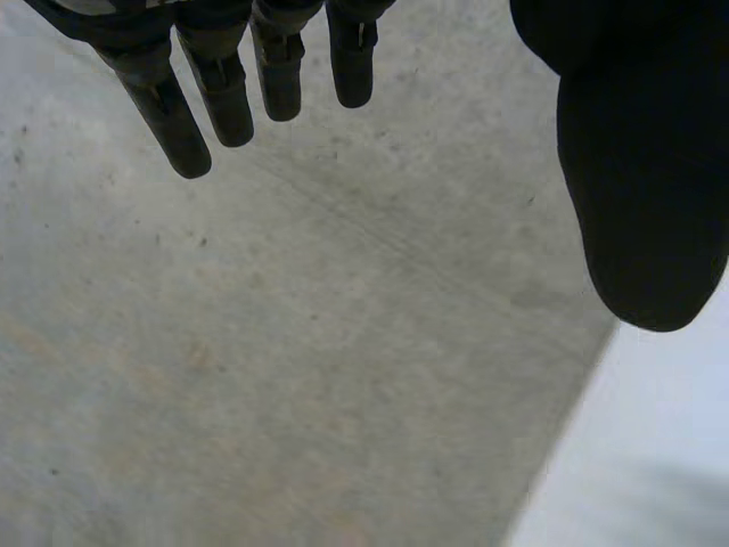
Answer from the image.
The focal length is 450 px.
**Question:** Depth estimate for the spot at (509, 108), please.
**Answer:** 60.4 cm

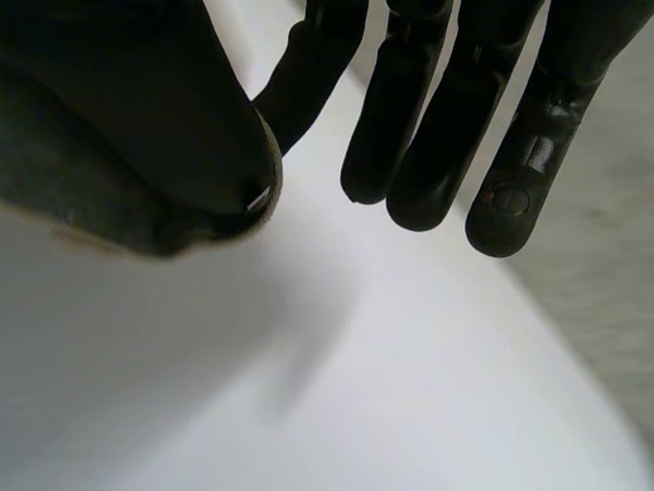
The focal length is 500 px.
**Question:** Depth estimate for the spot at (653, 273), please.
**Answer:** 48.7 cm

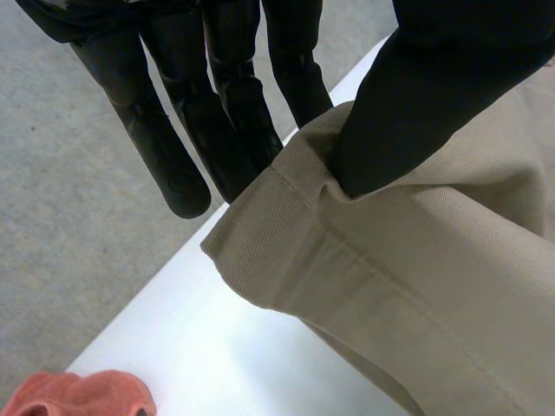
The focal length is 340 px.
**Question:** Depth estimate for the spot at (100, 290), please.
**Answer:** 61.2 cm

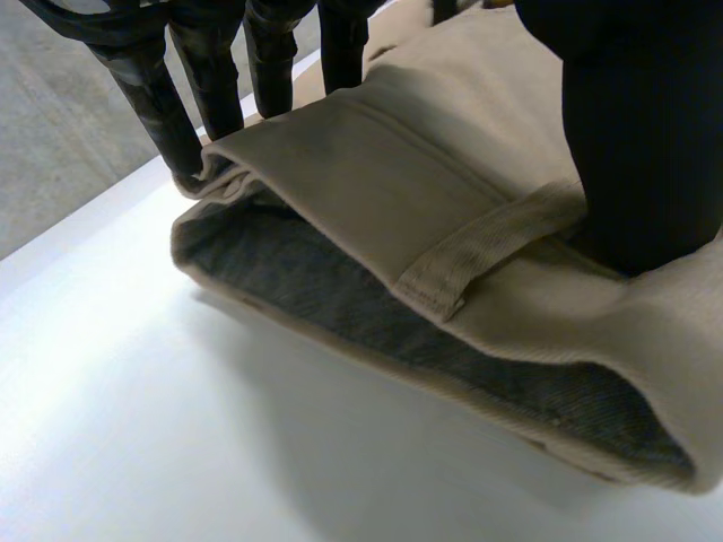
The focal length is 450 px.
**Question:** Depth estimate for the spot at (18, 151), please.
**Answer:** 46.9 cm

